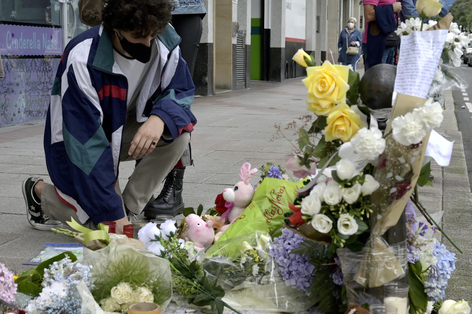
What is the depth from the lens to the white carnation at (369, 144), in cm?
319.2
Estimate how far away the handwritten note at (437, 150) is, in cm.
335.6
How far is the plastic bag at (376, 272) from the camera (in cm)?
334.6
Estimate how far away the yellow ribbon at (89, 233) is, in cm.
361.5
